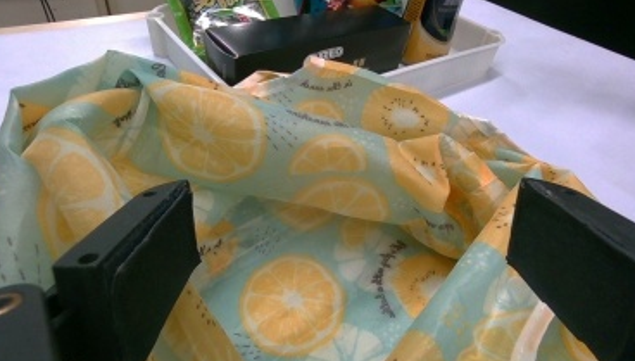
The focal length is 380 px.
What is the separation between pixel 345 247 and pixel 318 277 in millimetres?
25

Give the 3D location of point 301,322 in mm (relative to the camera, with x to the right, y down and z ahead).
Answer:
(-8, 68, 180)

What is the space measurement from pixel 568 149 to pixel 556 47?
0.25m

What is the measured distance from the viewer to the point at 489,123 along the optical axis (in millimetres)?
209

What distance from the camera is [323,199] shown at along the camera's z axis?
17.8 cm

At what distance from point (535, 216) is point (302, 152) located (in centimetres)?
9.9

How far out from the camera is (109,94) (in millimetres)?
141

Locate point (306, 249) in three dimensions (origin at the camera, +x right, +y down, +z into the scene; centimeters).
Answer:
(-0.6, 3.8, 20.9)

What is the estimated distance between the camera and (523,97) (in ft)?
1.25

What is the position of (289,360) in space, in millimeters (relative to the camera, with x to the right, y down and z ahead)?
(-13, 79, 167)

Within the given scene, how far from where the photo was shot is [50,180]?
111mm

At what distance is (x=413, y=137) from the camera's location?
0.21 m

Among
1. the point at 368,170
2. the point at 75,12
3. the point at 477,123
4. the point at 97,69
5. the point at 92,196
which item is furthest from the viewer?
the point at 75,12

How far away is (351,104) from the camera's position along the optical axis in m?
0.20

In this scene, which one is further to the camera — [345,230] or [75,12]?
[75,12]

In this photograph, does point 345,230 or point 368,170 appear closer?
point 368,170

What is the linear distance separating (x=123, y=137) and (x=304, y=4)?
12.02 inches

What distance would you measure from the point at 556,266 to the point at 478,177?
10.5 centimetres

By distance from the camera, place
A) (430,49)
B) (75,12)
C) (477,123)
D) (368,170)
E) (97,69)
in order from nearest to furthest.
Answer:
(97,69)
(368,170)
(477,123)
(430,49)
(75,12)

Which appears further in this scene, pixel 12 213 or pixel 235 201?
pixel 235 201

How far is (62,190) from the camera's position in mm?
105

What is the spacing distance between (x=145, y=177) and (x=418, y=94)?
0.15 metres

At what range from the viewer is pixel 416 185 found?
0.565 ft
